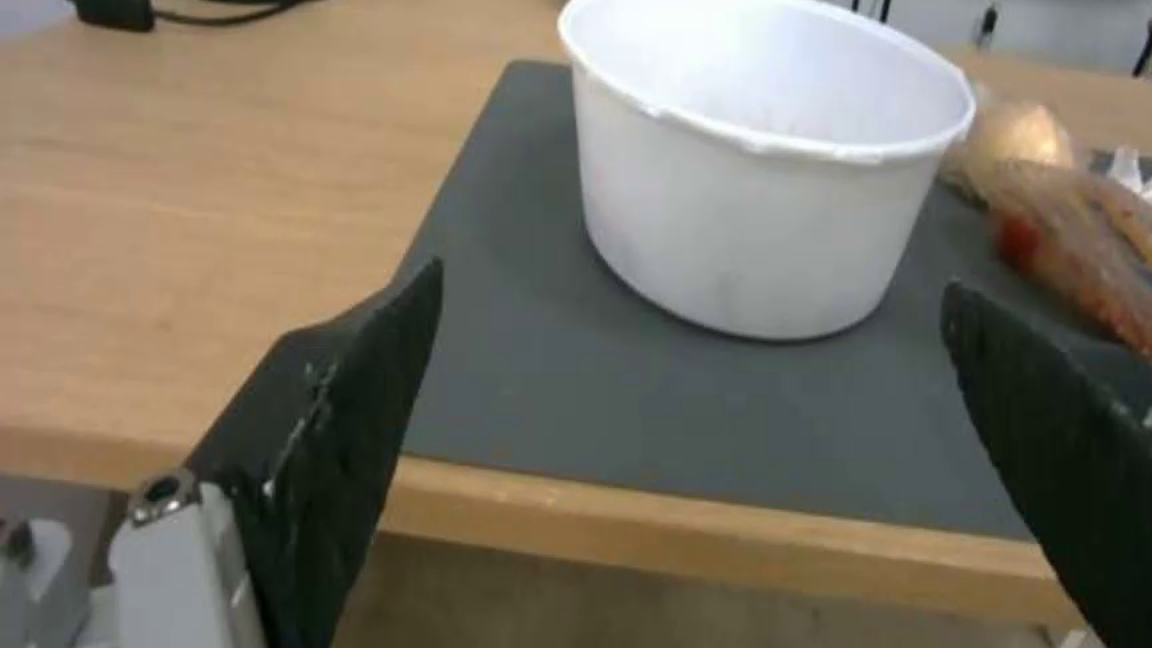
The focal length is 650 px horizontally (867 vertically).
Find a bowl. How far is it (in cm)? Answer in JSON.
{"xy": [762, 154], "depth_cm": 28.0}
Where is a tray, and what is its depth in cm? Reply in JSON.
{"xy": [1147, 284], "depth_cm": 36.0}
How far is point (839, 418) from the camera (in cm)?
30.4
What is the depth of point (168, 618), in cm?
6.4
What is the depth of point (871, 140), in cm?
41.5
